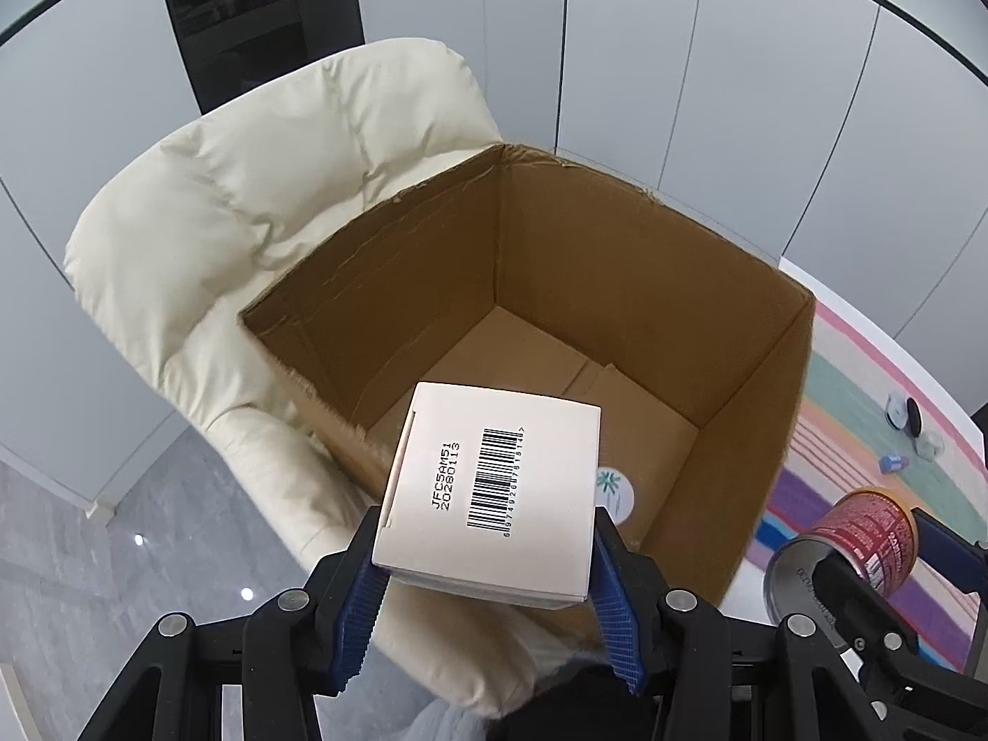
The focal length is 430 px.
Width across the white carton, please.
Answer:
2.0 inches
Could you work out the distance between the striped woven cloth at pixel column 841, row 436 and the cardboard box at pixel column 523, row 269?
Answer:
16.6 inches
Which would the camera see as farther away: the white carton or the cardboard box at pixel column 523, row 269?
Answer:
The cardboard box
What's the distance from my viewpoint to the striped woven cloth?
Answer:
14.6 inches
